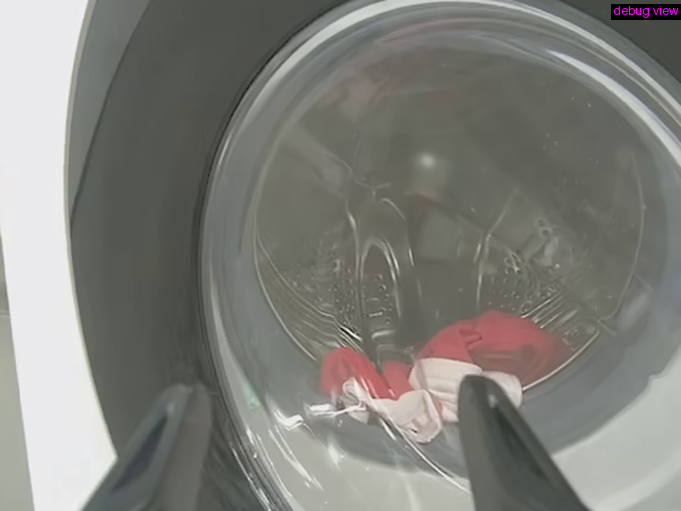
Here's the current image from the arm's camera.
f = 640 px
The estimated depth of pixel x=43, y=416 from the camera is 46.9 cm.
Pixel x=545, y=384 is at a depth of 49.9 cm.
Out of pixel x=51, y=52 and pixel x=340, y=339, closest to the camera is pixel x=51, y=52.
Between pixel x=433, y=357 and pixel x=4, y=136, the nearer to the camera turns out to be pixel x=4, y=136.
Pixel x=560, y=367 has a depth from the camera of 49.9 cm.
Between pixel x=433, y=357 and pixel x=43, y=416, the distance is 30.7 cm.
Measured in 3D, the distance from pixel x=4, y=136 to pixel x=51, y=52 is 6.2 cm.
